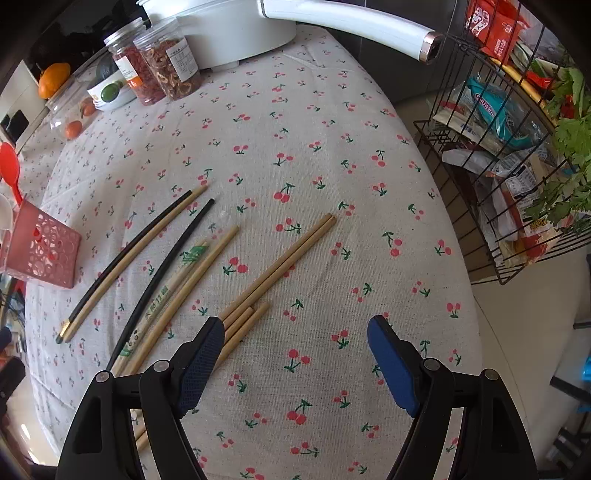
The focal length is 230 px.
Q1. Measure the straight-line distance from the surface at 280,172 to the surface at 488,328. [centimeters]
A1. The distance is about 60.4 centimetres.

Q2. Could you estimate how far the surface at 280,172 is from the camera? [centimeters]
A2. I'd say 17.0 centimetres.

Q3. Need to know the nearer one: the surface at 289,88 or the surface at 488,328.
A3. Closer: the surface at 289,88

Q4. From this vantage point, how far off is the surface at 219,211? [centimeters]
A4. 16.5 centimetres from the camera.

